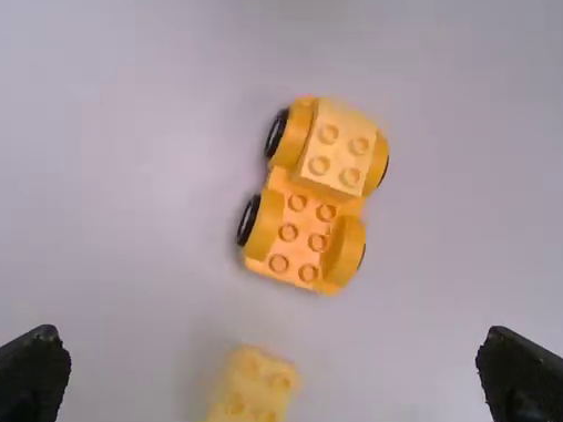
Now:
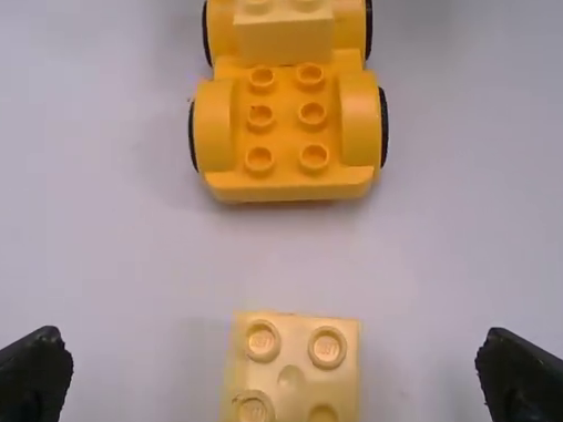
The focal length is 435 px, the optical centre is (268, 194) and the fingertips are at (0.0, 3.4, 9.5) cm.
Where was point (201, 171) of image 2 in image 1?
[244, 252]
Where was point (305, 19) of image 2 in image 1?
[343, 190]
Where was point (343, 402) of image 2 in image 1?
[279, 411]
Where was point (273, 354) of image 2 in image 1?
[253, 379]
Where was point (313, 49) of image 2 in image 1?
[338, 198]
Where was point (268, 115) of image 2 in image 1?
[294, 233]
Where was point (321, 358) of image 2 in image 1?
[276, 387]
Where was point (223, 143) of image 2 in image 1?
[265, 245]
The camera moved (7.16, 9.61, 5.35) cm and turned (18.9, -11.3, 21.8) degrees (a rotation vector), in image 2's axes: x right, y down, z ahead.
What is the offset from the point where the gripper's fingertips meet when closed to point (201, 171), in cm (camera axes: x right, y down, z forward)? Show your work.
Match in image 1: (244, 252)
Lens distortion: small
Without the rotation = (244, 252) rotated by (-18.9, 11.3, -21.8) degrees = (387, 398)
Shift in y = 398 − 171 = 227 px
Pixels from centre = 398 − 194 = 204 px
Depth = (focal length × move down − pixels from centre × move ahead) / shift = (435 × 9.61 − 204 × 5.35) / 227 = (4180.35 − 1091.4) / 227 = 3088.95 / 227 = 13.6 cm
Right of the camera = (x − centre x) × depth / focal length = (201 − 268) × 13.6 / 435 = -2.1 cm
Down from the camera = (y − centre y) × depth / focal length = (171 − 194) × 13.6 / 435 = -0.7 cm
From the fingertips = (right, down, depth) − fingertips = (-2.1, -0.7, 13.6) − (0.0, 3.4, 9.5) = (-2.1, -4.1, 4.1) cm
Is that point where the fingertips would close? no
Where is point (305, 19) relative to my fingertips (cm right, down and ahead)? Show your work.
Match in image 1: (343, 190)
Lens distortion: small
Without the rotation = (343, 190) rotated by (-18.9, 11.3, -21.8) degrees = (461, 290)
Shift in y = 290 − 19 = 271 px
Pixels from centre = 290 − 194 = 96 px
Depth = (focal length × move down − pixels from centre × move ahead) / shift = (435 × 9.61 − 96 × 5.35) / 271 = (4180.35 − 513.6) / 271 = 3666.75 / 271 = 13.5 cm
Right of the camera = (x − centre x) × depth / focal length = (305 − 268) × 13.5 / 435 = 1.1 cm
Down from the camera = (y − centre y) × depth / focal length = (19 − 194) × 13.5 / 435 = -5.4 cm
From the fingertips = (right, down, depth) − fingertips = (1.1, -5.4, 13.5) − (0.0, 3.4, 9.5) = (1.1, -8.8, 4.0) cm
Is that point where the fingertips would close? no
